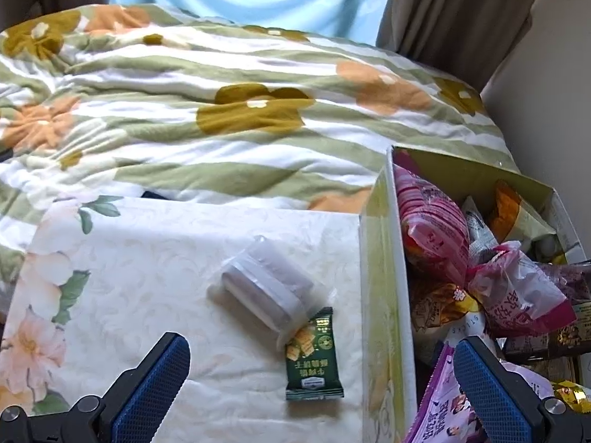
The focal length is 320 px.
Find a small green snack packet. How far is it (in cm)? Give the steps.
Pixel: (313, 358)
Opposite edges: (285, 358), (335, 352)
Size in pixels = √((335 − 285)² + (358 − 352)²) = 50 px
Actual size ≈ 4.8 cm
Distance = focal length × actual size ÷ size in pixels = 320 × 4.8 ÷ 50 = 30.7 cm
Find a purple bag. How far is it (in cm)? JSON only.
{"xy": [449, 429], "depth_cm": 15.2}
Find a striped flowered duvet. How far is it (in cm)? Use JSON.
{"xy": [198, 99], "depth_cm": 72.2}
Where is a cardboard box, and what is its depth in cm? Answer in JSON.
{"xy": [384, 303], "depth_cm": 26.5}
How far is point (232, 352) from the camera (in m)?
0.291
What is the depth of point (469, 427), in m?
0.148
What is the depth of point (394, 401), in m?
0.210
